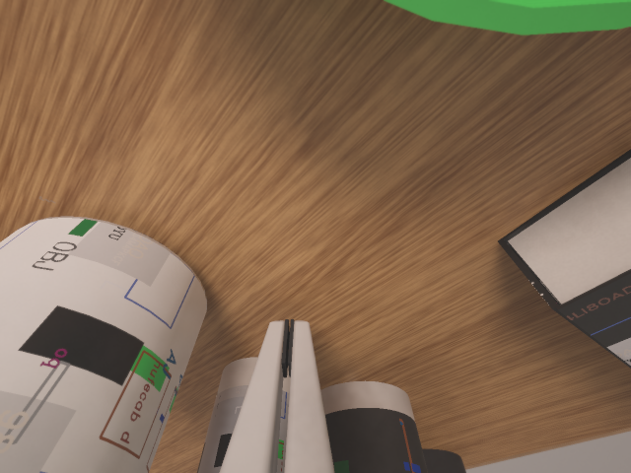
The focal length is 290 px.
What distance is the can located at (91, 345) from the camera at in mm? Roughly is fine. I'd estimate 71 millimeters.
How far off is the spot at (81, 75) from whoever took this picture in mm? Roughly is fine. Roughly 73 millimeters from the viewpoint.
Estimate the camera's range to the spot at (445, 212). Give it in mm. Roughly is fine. The spot at (445, 212) sits about 100 millimeters away.
